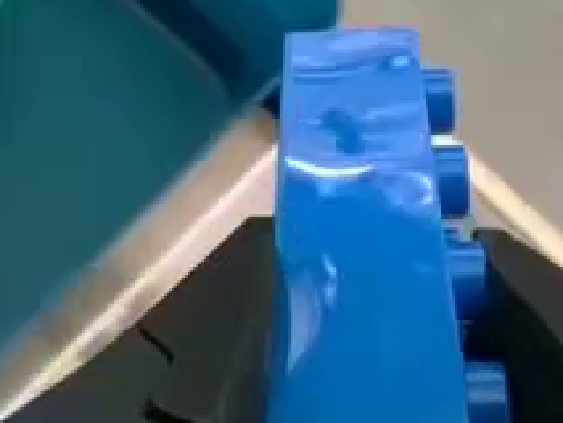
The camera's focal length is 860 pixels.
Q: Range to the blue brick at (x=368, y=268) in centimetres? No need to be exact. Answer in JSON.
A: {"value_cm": 9}
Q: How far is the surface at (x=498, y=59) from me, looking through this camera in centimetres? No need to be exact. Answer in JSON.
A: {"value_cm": 153}
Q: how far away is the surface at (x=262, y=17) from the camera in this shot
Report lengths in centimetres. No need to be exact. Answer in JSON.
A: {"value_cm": 25}
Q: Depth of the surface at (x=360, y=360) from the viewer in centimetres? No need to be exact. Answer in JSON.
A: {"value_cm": 9}
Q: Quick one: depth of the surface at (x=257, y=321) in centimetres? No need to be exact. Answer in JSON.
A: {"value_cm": 8}
